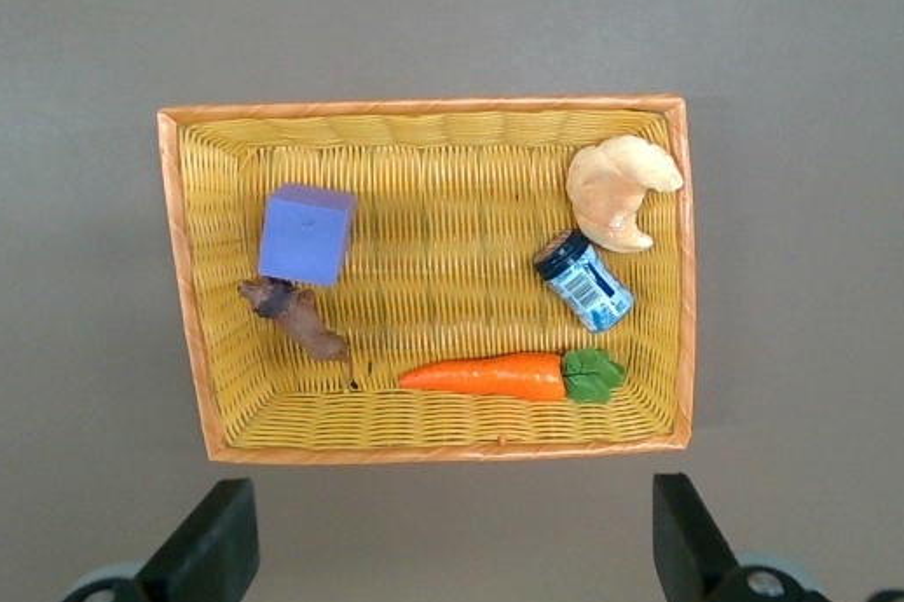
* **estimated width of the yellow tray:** 396 mm
